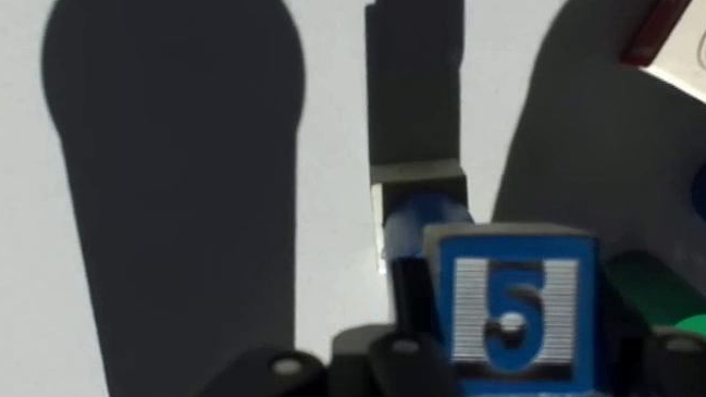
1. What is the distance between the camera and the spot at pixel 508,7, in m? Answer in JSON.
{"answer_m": 0.265}
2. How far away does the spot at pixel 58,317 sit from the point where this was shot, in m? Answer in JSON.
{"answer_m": 0.289}
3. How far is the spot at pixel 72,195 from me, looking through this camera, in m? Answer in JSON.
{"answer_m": 0.279}
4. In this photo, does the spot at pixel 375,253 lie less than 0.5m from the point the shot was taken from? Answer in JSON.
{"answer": true}
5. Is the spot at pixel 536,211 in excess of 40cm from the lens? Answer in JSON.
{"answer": false}
